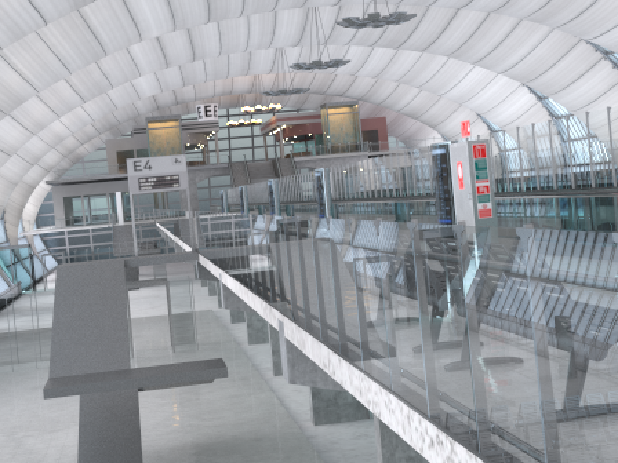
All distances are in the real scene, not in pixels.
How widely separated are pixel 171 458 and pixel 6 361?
22.6 m

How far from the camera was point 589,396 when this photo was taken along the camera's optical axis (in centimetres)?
406

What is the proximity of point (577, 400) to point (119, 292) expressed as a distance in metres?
26.0

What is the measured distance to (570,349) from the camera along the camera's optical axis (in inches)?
165

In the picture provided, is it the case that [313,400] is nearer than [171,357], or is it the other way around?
[313,400]

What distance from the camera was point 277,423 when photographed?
3399 centimetres

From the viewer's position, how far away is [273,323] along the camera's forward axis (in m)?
14.3

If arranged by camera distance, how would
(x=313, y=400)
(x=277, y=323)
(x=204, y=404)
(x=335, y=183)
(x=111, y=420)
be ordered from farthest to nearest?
(x=335, y=183) → (x=204, y=404) → (x=313, y=400) → (x=111, y=420) → (x=277, y=323)

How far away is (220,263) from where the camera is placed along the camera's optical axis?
23.0 m

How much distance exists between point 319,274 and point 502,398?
16.7ft

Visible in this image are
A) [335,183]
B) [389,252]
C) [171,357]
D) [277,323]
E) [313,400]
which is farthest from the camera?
[171,357]

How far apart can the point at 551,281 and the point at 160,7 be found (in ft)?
200

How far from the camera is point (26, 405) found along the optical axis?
41.9m

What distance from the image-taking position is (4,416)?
131 feet

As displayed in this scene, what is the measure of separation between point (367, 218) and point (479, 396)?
27998 millimetres

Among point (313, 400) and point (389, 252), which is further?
point (313, 400)

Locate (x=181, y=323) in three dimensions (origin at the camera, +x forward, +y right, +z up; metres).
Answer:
(52.52, -5.38, -3.87)

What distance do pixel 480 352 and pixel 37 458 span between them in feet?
94.7

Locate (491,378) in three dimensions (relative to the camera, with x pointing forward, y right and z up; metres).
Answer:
(5.23, 0.78, -0.63)

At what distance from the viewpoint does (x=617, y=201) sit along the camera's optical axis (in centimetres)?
1577

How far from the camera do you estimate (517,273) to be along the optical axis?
4705 mm

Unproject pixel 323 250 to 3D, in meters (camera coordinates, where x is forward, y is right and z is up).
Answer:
(9.75, 0.12, -0.15)

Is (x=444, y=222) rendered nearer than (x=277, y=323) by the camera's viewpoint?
No
